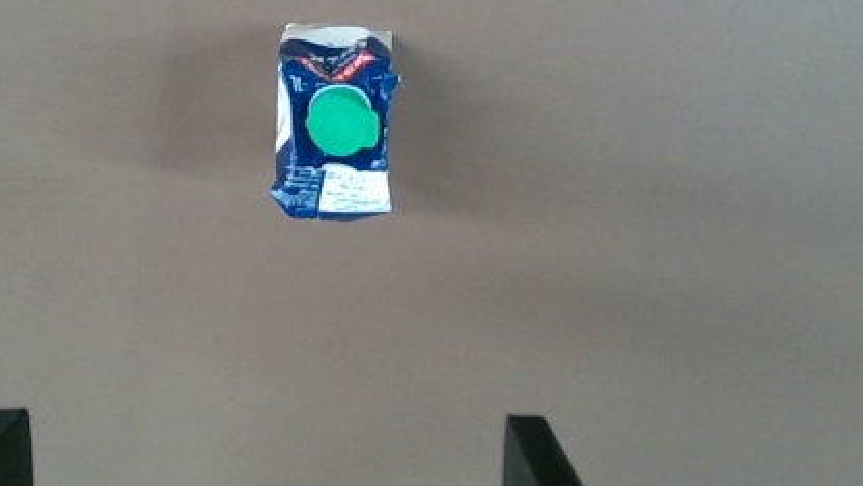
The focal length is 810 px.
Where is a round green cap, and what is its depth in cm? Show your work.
Pixel: (339, 119)
Edges: (308, 132), (372, 108)
Size in pixels = √((372 - 308)² + (132 - 108)²) = 68 px
Physical size ≈ 3.3 cm
Distance from the camera = focal length · physical size / size in pixels = 810 · 3.3 / 68 = 39.3 cm
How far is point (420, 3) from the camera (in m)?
0.56
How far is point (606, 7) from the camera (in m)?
0.56
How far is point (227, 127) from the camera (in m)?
0.59
